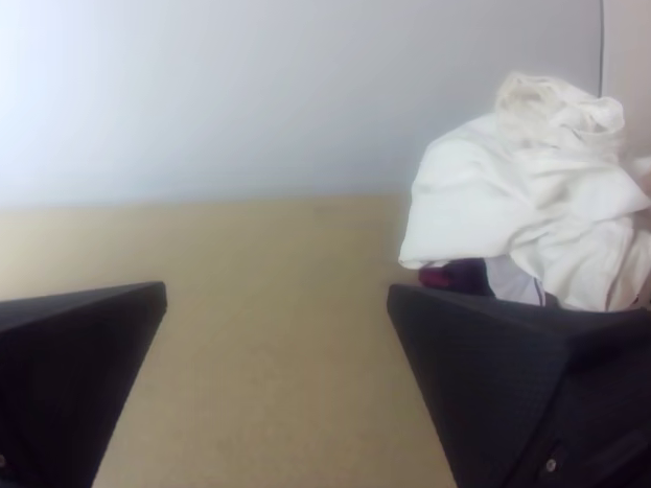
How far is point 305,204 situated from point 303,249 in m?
0.120

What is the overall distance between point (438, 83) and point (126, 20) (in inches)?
23.50

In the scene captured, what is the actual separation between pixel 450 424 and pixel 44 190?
40.58 inches

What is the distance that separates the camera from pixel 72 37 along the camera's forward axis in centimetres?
51.4

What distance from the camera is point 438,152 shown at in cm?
35.8

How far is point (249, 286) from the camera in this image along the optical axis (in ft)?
1.340

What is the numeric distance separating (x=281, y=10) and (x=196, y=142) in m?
0.302

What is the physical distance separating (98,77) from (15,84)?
0.972 ft

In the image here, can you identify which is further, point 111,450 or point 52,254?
point 52,254

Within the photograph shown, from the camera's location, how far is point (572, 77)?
534 millimetres

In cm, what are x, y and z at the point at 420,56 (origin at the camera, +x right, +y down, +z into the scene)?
(17.3, -31.4, 54.3)

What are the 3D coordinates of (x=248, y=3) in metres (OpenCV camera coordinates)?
(-0.122, -0.405, 0.498)

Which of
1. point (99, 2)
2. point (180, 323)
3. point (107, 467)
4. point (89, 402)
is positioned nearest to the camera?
point (89, 402)

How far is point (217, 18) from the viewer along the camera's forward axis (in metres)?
0.512

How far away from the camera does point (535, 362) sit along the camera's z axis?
0.175ft

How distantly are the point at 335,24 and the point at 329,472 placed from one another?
60.6cm

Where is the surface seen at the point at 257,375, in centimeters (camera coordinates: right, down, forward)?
(-5.8, 12.0, 30.6)

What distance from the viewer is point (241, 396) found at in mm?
287

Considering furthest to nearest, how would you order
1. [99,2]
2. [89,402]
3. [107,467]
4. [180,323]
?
[99,2] → [180,323] → [107,467] → [89,402]

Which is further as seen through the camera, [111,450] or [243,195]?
[243,195]

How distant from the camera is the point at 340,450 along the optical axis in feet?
0.796

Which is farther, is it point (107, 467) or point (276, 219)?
point (276, 219)

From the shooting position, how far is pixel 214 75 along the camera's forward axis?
0.573 metres
